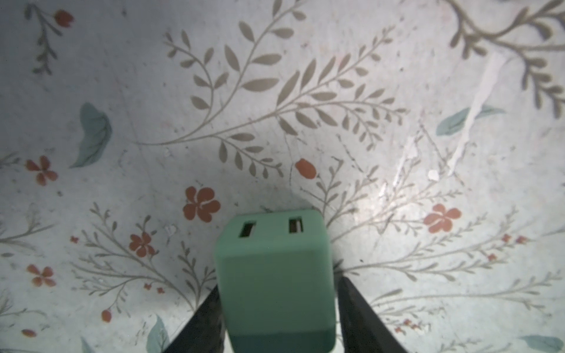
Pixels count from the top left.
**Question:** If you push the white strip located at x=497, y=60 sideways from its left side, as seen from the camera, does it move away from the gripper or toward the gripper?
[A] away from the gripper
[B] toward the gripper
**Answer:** A

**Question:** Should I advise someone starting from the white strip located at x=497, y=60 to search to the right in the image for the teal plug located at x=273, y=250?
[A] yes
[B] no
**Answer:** B

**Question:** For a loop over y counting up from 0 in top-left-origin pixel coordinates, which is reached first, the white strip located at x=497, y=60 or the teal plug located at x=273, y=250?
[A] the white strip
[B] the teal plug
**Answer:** A

